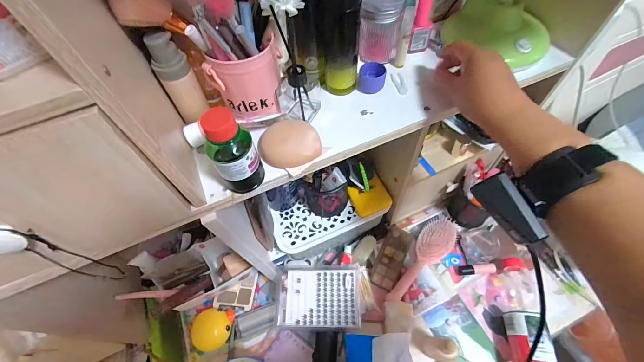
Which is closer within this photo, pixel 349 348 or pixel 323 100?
pixel 323 100

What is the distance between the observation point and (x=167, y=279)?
54.3 centimetres

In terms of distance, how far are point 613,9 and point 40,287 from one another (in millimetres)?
796

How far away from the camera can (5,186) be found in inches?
8.30

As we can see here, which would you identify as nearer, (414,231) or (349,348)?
(349,348)

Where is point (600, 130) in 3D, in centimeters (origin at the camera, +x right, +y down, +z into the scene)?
(61.0, -11.1, 64.4)

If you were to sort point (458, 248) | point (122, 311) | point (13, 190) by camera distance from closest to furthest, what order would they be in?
1. point (13, 190)
2. point (122, 311)
3. point (458, 248)

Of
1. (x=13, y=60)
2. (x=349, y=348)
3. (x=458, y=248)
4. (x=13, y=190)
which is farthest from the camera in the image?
(x=458, y=248)

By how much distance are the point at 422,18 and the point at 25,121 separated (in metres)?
0.420

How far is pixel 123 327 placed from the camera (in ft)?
1.751

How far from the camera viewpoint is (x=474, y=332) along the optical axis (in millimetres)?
527

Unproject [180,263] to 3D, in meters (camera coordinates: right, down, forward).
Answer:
(-0.266, 0.155, 0.552)

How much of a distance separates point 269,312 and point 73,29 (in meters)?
0.500

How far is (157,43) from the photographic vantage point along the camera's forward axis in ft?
0.934

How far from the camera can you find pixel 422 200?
0.625 m

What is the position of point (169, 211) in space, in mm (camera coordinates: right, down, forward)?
(-152, 30, 294)

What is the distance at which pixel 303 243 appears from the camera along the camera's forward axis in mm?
545

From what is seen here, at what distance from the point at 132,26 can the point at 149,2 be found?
1.06 inches

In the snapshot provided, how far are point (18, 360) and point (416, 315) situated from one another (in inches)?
23.56

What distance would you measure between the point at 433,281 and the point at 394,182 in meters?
0.224

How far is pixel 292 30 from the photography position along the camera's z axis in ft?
1.140

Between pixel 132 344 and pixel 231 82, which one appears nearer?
pixel 231 82

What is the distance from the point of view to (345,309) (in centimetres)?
52.0
